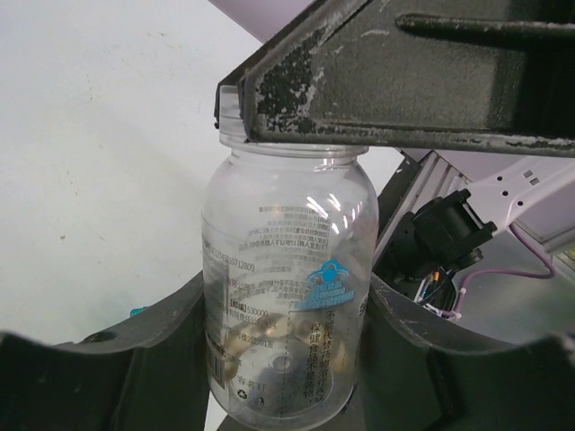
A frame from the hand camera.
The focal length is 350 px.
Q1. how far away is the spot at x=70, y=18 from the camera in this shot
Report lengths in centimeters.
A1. 54.3

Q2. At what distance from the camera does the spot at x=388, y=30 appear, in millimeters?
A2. 72

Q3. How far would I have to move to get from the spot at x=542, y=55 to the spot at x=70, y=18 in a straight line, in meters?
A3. 0.674

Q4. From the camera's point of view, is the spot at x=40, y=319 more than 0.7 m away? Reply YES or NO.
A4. NO.

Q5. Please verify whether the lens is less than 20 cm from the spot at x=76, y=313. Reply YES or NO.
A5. NO.

